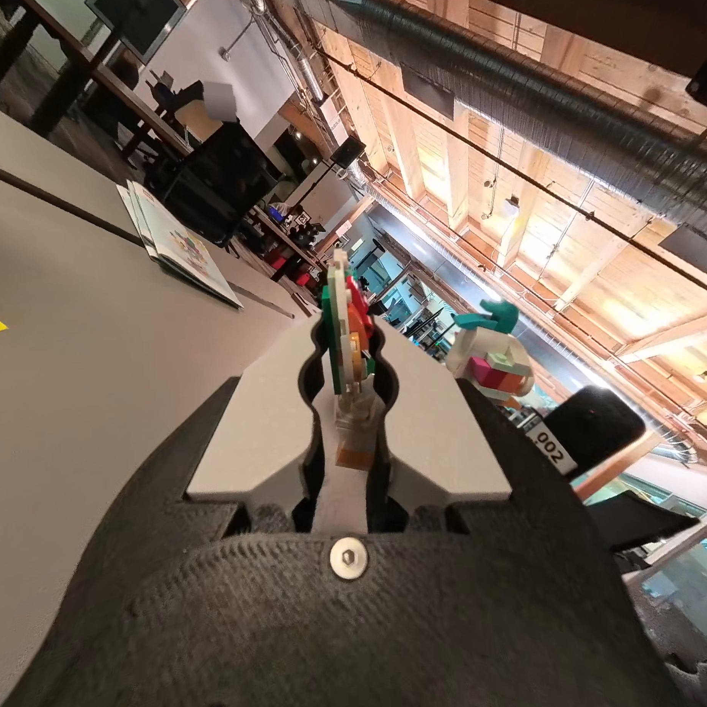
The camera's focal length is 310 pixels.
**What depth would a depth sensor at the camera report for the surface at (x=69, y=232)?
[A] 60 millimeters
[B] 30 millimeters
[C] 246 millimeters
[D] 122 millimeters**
[C] 246 millimeters

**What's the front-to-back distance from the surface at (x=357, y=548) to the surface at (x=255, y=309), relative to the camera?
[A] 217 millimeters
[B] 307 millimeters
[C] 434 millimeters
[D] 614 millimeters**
[C] 434 millimeters

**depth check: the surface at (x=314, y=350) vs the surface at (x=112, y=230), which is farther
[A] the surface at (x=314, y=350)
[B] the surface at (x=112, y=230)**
[B] the surface at (x=112, y=230)

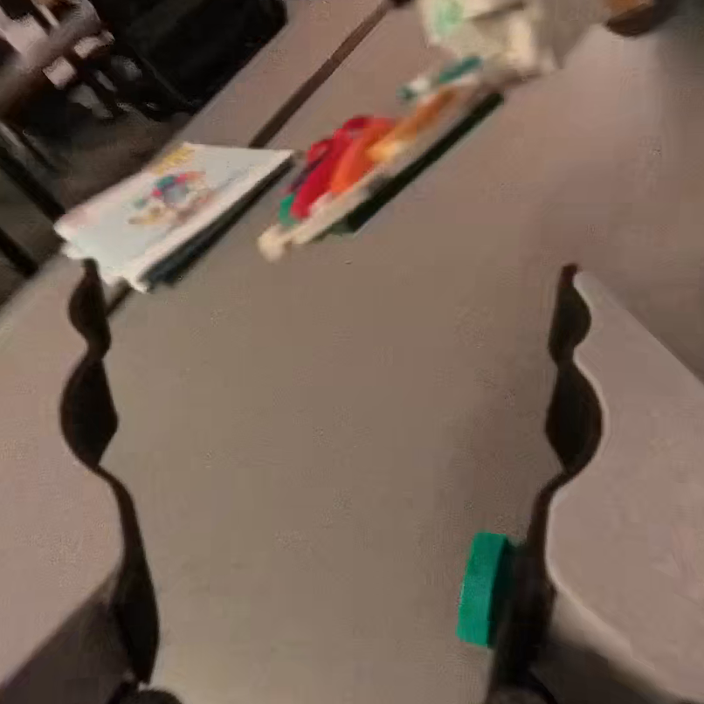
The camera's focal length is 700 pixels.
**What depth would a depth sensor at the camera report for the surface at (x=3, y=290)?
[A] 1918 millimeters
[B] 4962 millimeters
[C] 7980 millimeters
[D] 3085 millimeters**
[D] 3085 millimeters

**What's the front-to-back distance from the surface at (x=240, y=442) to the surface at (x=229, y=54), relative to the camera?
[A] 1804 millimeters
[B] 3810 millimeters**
[A] 1804 millimeters

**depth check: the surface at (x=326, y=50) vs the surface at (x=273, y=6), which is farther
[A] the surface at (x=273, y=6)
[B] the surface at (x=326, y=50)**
[A] the surface at (x=273, y=6)

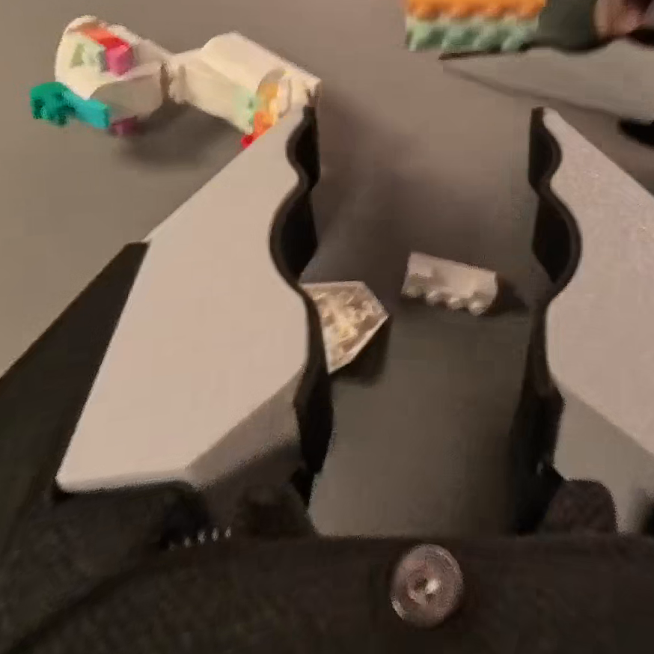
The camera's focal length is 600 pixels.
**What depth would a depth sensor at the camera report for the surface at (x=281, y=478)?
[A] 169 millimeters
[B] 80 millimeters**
[B] 80 millimeters

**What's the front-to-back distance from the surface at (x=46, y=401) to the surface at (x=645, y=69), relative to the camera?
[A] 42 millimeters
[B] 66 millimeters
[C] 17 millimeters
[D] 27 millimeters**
[B] 66 millimeters

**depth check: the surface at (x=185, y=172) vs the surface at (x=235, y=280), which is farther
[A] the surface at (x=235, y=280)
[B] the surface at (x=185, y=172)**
[B] the surface at (x=185, y=172)

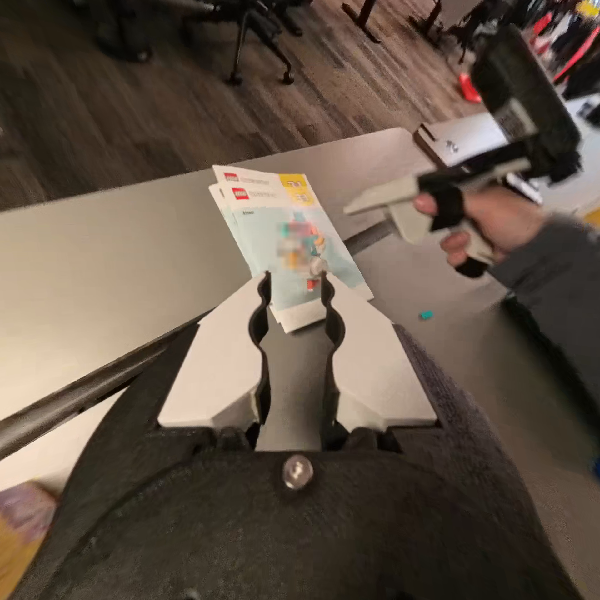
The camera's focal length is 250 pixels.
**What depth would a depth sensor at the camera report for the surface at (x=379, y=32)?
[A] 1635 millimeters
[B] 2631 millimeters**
[B] 2631 millimeters

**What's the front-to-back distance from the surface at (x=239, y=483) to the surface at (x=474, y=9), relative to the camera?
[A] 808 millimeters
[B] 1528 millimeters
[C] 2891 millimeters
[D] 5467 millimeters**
[C] 2891 millimeters

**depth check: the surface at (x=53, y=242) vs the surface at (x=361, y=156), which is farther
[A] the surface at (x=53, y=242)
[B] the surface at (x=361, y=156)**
[B] the surface at (x=361, y=156)

